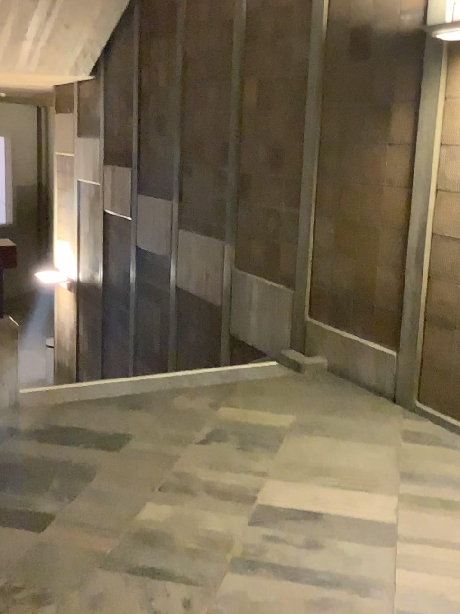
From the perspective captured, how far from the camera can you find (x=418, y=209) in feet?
14.4

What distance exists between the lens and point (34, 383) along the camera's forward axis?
4.79m

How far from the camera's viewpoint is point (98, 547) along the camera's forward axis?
2910mm

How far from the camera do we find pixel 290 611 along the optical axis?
2.57 m

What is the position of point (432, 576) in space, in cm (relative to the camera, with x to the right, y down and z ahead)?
(74, 98, 281)

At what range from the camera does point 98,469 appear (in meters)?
3.56

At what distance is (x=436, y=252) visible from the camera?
14.2ft

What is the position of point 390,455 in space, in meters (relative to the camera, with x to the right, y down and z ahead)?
(0.81, 0.75, 3.87)

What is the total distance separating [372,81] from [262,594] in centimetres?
324

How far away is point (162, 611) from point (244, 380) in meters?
2.50

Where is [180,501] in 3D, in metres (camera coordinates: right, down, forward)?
(-0.21, 0.83, 3.30)

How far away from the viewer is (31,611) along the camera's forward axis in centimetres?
252

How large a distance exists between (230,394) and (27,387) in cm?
125

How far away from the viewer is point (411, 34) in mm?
4332

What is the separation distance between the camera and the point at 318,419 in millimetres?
4325
